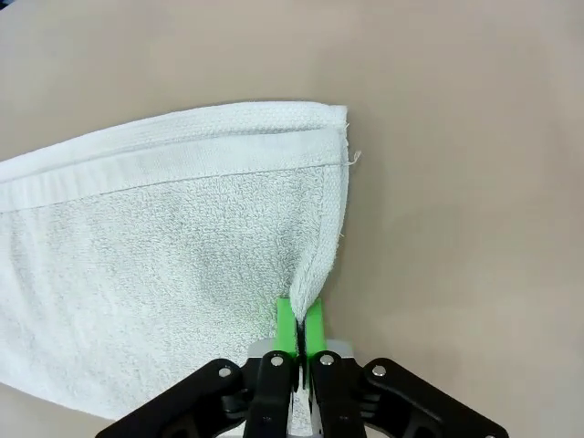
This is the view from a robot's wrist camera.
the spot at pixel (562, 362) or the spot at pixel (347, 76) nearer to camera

The spot at pixel (347, 76).

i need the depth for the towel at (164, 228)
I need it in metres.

About 0.141 m.

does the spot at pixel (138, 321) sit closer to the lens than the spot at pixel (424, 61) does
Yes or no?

No.

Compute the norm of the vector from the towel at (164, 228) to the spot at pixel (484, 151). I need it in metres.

About 0.151 m.

